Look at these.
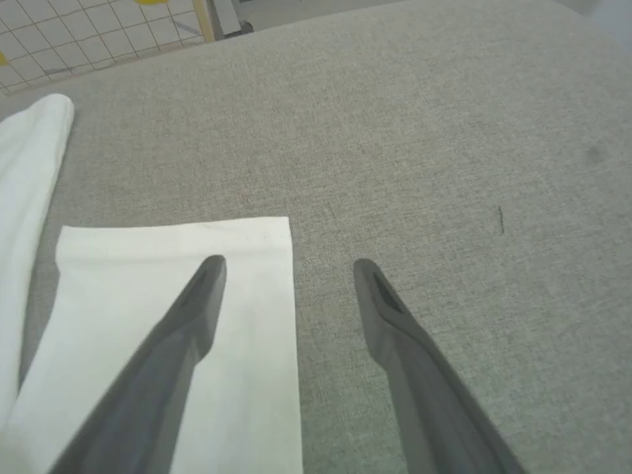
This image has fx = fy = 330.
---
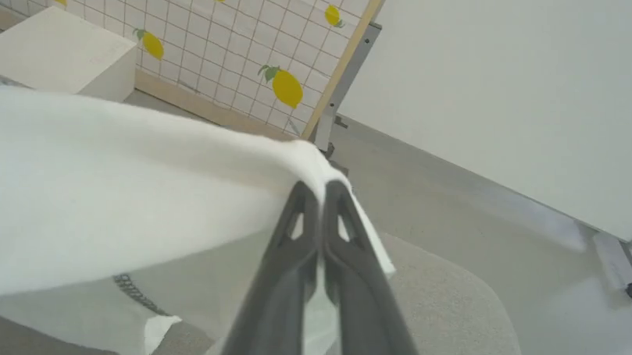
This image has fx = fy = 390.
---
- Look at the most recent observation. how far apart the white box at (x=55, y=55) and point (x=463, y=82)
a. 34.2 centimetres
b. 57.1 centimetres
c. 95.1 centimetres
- c
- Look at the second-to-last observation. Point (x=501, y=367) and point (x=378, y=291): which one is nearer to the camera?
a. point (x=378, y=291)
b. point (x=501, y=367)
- a
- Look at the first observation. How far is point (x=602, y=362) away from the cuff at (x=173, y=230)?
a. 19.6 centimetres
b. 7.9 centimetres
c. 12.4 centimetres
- a
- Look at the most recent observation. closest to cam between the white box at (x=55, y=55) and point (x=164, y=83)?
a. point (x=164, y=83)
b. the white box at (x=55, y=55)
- b
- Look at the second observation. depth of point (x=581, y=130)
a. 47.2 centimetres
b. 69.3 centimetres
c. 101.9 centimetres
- c
